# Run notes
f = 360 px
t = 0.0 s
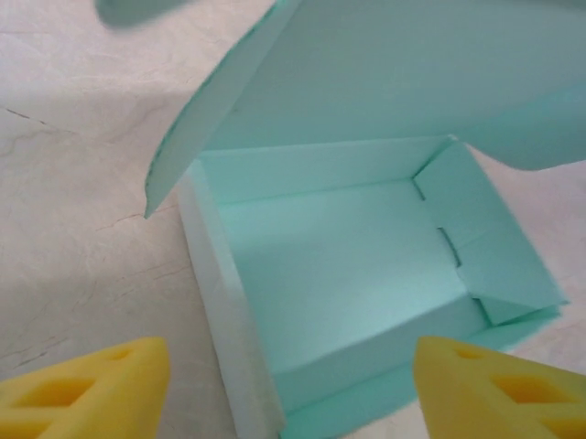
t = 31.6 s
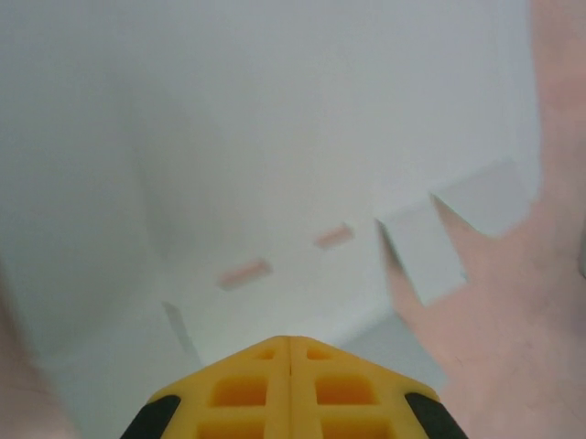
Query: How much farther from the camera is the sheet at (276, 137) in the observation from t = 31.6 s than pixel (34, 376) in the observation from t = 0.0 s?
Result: 71 millimetres.
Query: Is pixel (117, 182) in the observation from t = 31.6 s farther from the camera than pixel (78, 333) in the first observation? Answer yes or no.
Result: No.
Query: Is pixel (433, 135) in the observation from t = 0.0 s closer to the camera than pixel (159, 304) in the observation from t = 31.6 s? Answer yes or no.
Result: No.
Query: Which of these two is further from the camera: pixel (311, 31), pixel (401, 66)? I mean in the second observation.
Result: Pixel (401, 66).
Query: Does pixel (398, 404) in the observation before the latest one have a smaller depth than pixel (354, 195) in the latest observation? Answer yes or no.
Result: Yes.
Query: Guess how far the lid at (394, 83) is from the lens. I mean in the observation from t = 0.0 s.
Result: 126 millimetres.
